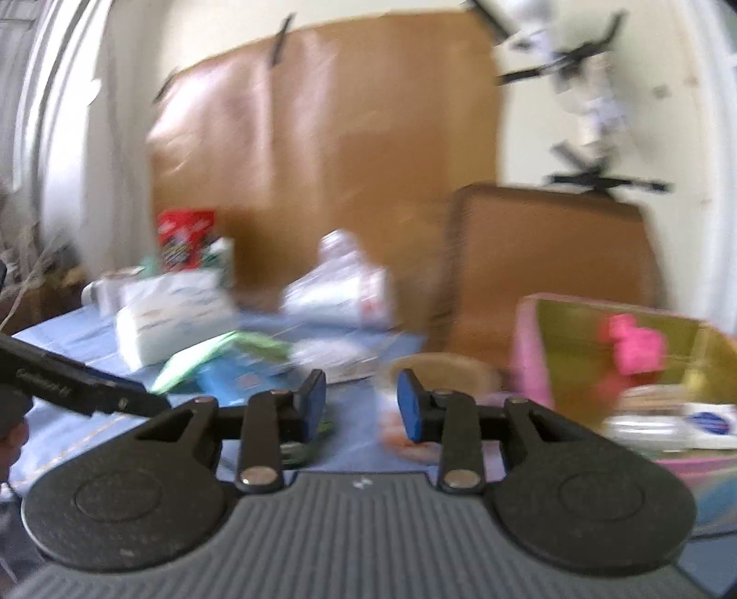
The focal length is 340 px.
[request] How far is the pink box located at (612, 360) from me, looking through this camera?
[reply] 34.3 centimeters
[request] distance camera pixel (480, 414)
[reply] 8.4 centimeters
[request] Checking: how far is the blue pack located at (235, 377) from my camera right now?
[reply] 28.1 centimeters
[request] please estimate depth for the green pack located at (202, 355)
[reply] 30.2 centimeters
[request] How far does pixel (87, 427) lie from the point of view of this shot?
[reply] 22.6 centimeters
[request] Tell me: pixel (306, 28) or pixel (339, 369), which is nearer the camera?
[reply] Pixel (339, 369)
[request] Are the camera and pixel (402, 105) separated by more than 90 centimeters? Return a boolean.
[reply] False
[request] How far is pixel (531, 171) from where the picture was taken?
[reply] 45.4 centimeters
